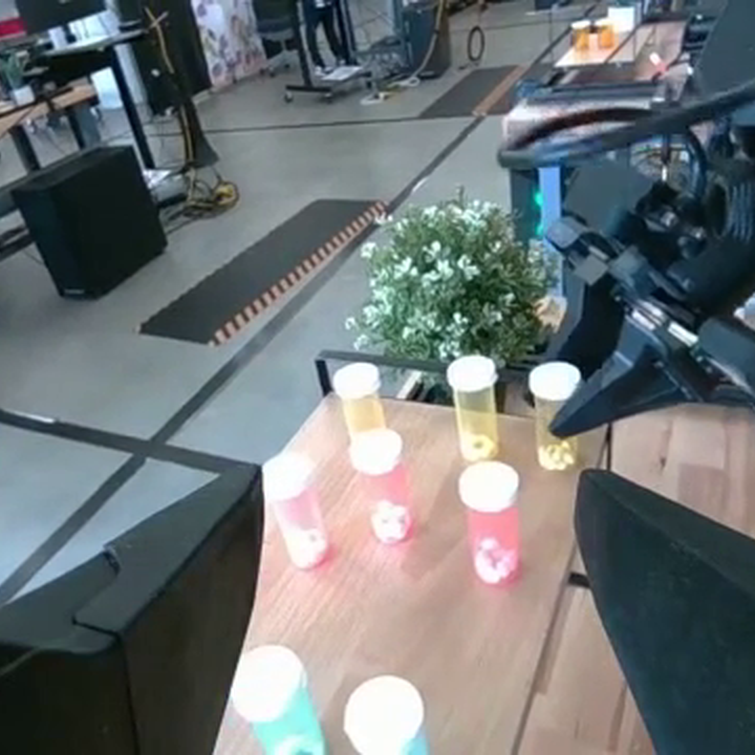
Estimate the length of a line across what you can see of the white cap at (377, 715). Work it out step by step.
True span ≈ 2.7 cm
Endpoints: (344, 715), (422, 715)
Span in pixels = 422 − 344 = 78 px
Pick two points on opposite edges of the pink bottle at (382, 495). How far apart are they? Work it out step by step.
True span ≈ 6.4 cm
Endpoints: (373, 430), (390, 544)
Span in pixels = √((390 − 373)² + (544 − 430)²) = 115 px
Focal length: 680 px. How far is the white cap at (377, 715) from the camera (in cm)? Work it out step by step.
Distance from the camera = focal length × true span / span in pixels = 680 × 2.7 / 78 = 23.5 cm
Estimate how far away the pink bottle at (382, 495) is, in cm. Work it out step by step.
Distance from the camera = focal length × true span / span in pixels = 680 × 6.4 / 115 = 37.8 cm
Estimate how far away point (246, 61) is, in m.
6.223
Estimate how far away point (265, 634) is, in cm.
33.5
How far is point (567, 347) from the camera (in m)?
0.381
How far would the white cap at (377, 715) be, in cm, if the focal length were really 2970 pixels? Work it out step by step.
Distance from the camera = focal length × true span / span in pixels = 2970 × 2.7 / 78 = 102.8 cm
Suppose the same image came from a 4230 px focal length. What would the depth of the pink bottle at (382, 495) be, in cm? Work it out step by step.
Distance from the camera = focal length × true span / span in pixels = 4230 × 6.4 / 115 = 235.4 cm
